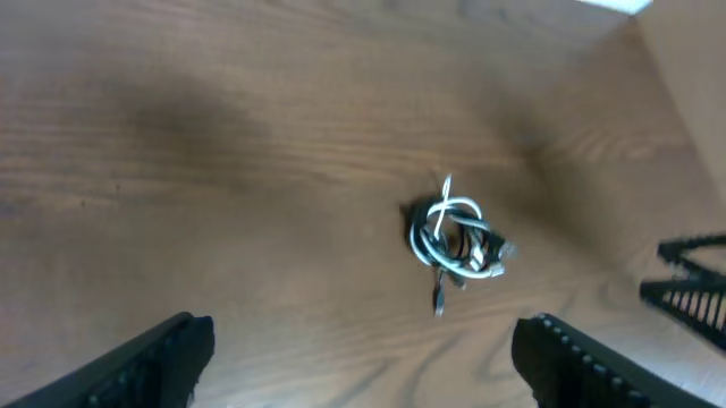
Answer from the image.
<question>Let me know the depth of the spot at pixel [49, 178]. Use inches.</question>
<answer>That's 10.9 inches.</answer>
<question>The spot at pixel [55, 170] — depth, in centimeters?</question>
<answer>The depth is 28.0 centimeters.</answer>
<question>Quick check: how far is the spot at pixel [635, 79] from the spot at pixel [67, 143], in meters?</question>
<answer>My estimate is 0.957 meters.</answer>
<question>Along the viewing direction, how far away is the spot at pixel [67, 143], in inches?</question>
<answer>It's about 11.4 inches away.</answer>
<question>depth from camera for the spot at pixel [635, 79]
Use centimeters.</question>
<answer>It's about 76.4 centimeters away.</answer>
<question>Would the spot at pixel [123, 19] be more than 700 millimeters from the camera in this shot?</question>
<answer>no</answer>
